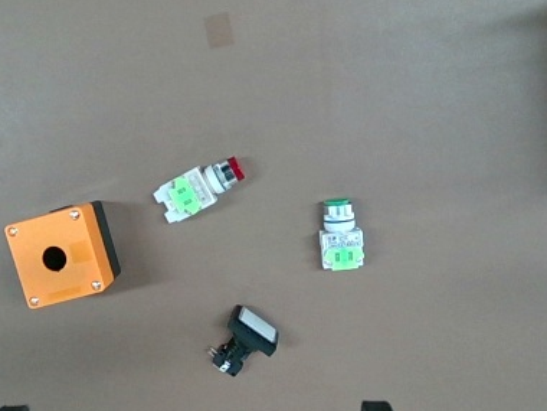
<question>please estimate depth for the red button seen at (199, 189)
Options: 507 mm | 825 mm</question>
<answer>507 mm</answer>
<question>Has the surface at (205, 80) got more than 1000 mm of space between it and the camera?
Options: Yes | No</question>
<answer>No</answer>
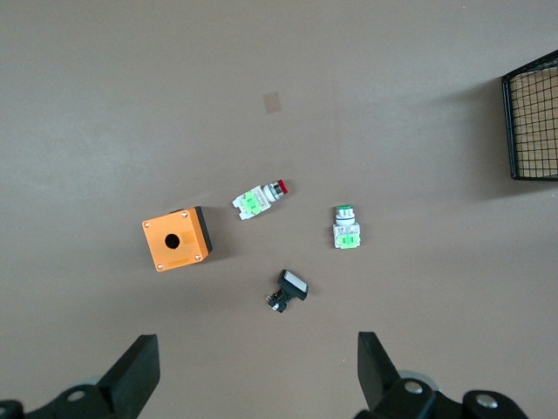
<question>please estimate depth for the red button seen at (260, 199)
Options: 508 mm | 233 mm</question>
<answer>508 mm</answer>
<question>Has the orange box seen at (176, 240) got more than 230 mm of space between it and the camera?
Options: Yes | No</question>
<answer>Yes</answer>
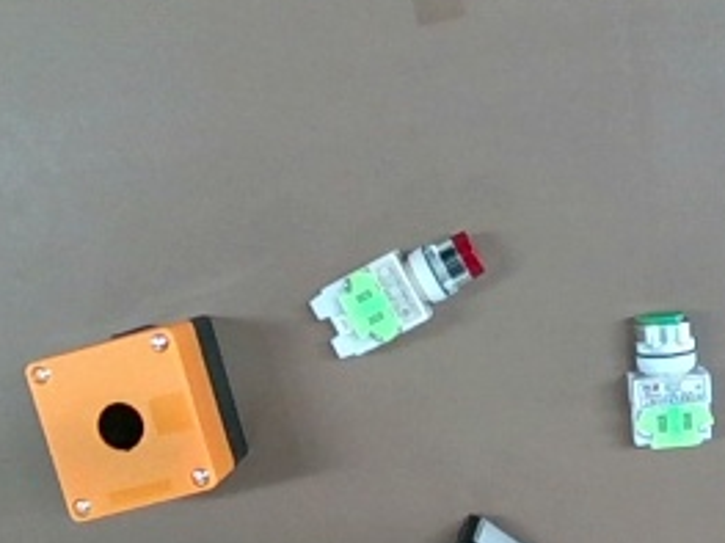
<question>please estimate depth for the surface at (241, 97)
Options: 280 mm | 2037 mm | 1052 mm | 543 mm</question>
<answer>543 mm</answer>
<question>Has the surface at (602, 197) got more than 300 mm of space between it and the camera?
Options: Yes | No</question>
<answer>Yes</answer>
